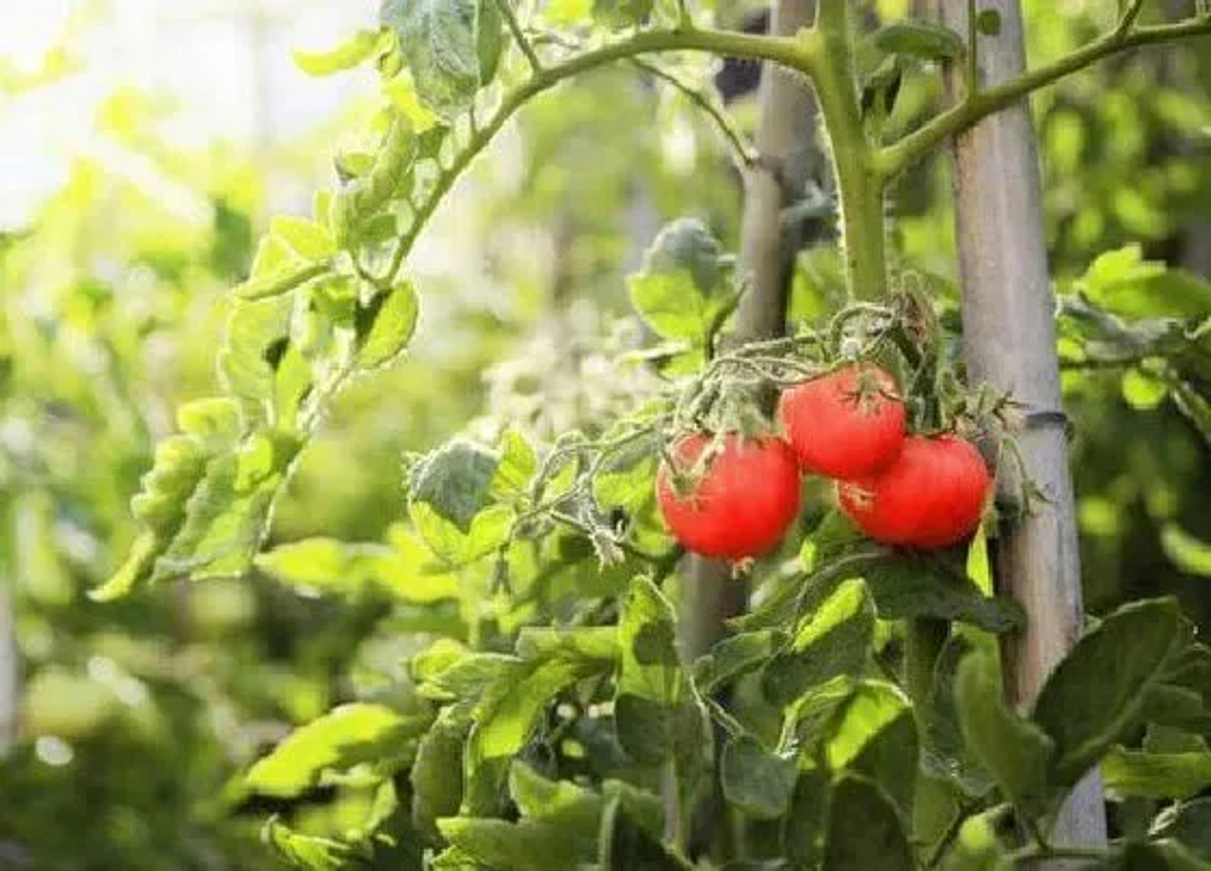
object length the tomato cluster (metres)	0.13
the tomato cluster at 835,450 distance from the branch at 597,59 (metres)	0.21
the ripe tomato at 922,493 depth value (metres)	1.33
